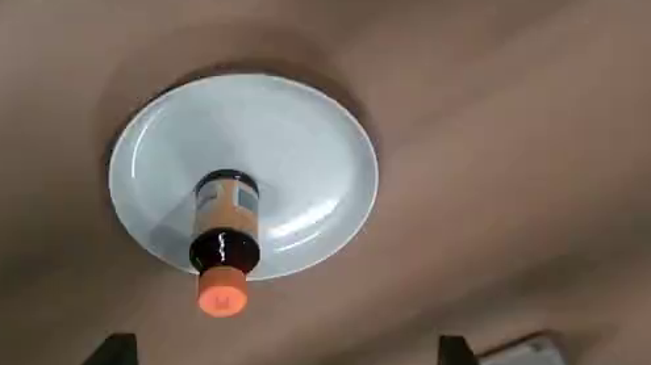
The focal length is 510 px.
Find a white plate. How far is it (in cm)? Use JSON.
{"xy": [270, 128], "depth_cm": 34.3}
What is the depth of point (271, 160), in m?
0.362
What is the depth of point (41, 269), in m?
0.408
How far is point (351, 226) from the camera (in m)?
0.395
